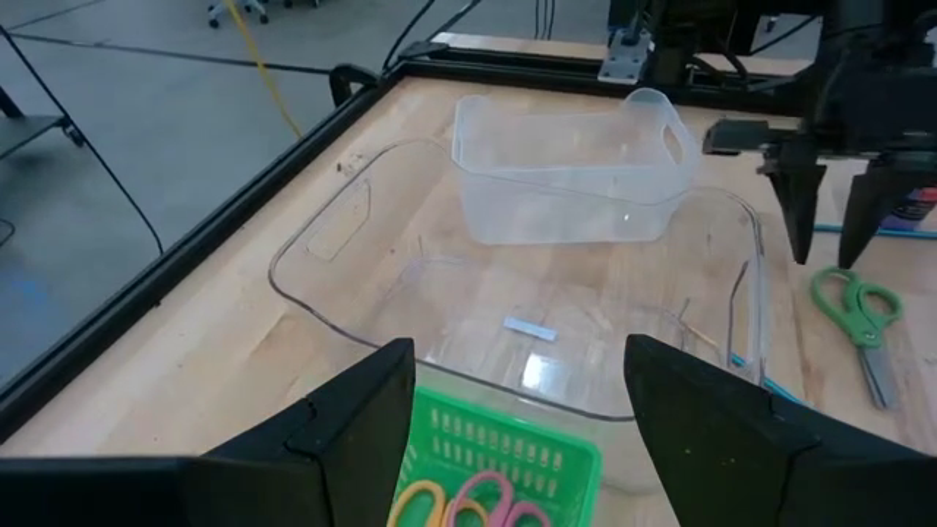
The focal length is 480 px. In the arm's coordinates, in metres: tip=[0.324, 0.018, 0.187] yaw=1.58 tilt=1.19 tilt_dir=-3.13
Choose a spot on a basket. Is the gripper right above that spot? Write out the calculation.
Basket: pixel (498, 448)
Where the gripper would land: below the picture
Error right in the picture ≈ 0.002 m
Error up in the picture ≈ 0.056 m
Picture right, in the arm's axes = (cos(yaw), sin(yaw)) = (cos(1.58), sin(1.58)) = (-0.009, 1.000)
Picture up, in the arm's axes = (-sin(yaw), cos(yaw)) = (-1.000, -0.009)
Move = error right × picture right + error up × picture up = 0.002 × (-0.009, 1.000) + 0.056 × (-1.000, -0.009) = (-0.056, 0.001) m
Target = tip + move = (0.324, 0.018) + (-0.056, 0.001) = (0.268, 0.019) m
Distance to move = √((-0.056)² + 0.001²) = 0.056 m
Lined up (within 0.02 m)? 0.056 ≥ 0.02, so no
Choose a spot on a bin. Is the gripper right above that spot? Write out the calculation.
Bin: pixel (557, 330)
Where the gripper would land: below the picture
Error right in the picture ≈ 0.051 m
Error up in the picture ≈ 0.164 m
Picture right, in the arm's axes = (cos(yaw), sin(yaw)) = (cos(1.58), sin(1.58)) = (-0.009, 1.000)
Picture up, in the arm's axes = (-sin(yaw), cos(yaw)) = (-1.000, -0.009)
Move = error right × picture right + error up × picture up = 0.051 × (-0.009, 1.000) + 0.164 × (-1.000, -0.009) = (-0.164, 0.050) m
Target = tip + move = (0.324, 0.018) + (-0.164, 0.050) = (0.160, 0.068) m
Distance to move = √((-0.164)² + 0.050²) = 0.171 m
Lined up (within 0.02 m)? 0.171 ≥ 0.02, so no
